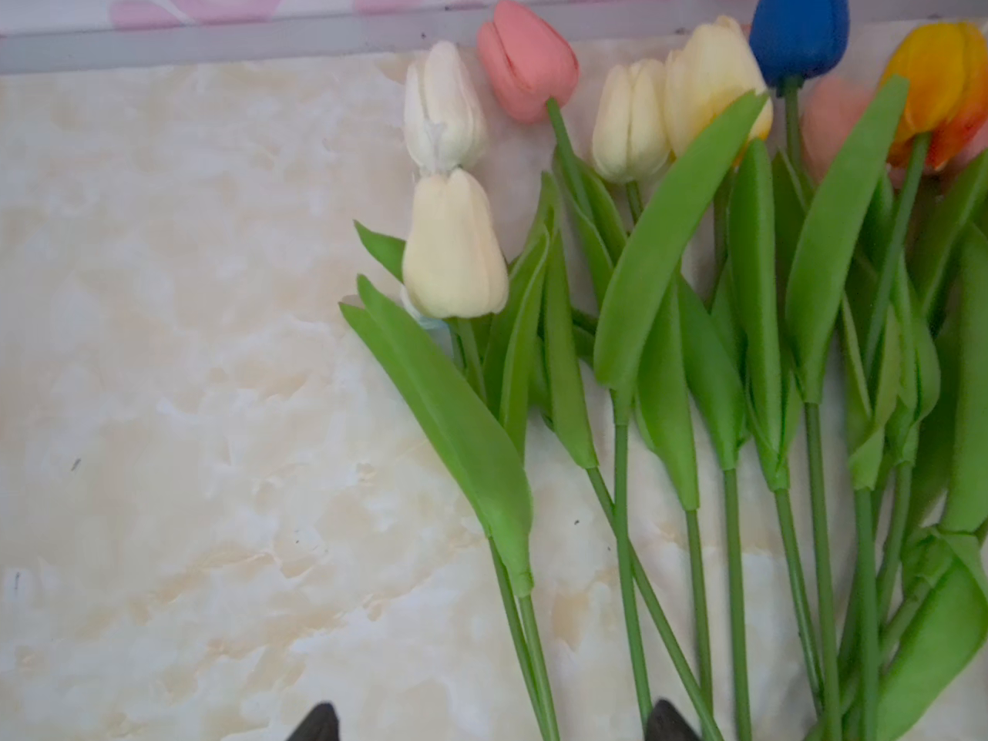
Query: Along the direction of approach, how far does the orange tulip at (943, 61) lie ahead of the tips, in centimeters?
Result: 14.2 cm
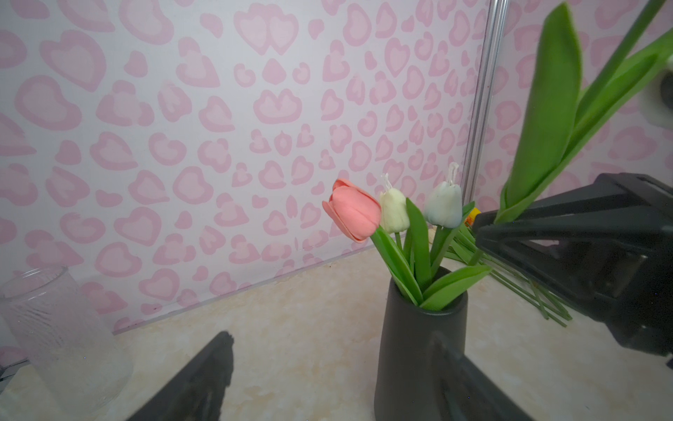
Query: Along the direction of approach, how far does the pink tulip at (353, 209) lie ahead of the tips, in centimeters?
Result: 8.7 cm
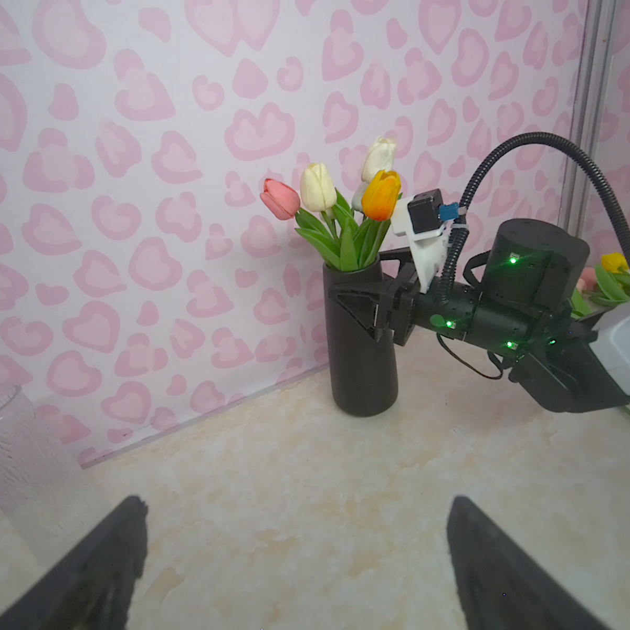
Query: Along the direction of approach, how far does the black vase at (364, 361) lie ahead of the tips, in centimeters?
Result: 32.8 cm
